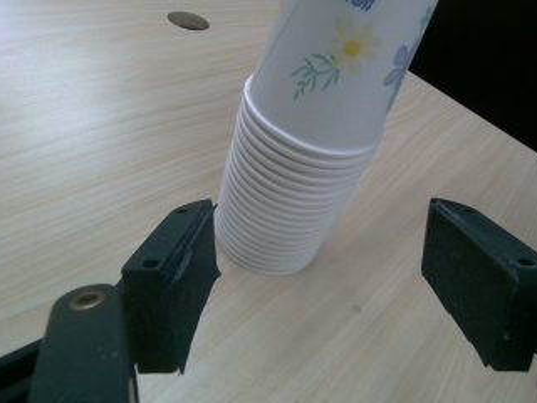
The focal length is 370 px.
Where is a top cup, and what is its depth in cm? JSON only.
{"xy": [343, 42], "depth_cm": 13.2}
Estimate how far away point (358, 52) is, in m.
0.133
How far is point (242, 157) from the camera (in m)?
0.182
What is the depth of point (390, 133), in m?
0.396
